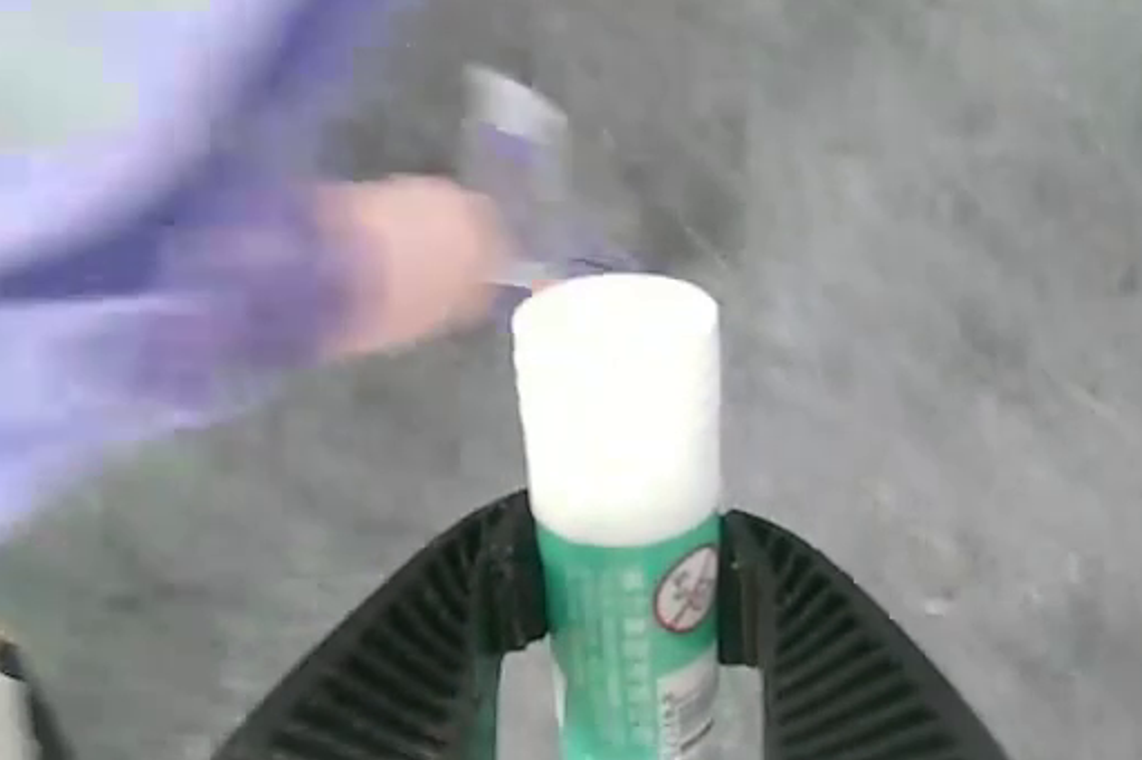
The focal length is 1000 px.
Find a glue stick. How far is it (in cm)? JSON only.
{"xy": [617, 352], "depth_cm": 10.9}
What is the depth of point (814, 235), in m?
0.246
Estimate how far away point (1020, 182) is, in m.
0.243
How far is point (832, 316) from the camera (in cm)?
25.0
